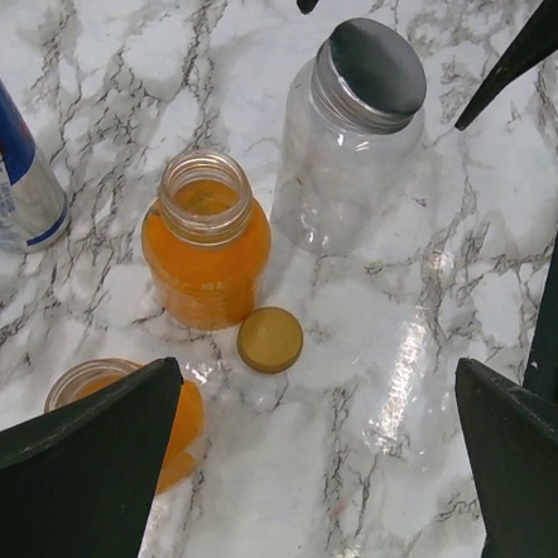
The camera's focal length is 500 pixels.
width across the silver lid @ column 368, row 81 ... 2.0 inches.
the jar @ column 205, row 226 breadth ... 2.4 inches.
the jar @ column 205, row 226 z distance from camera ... 8.1 inches.
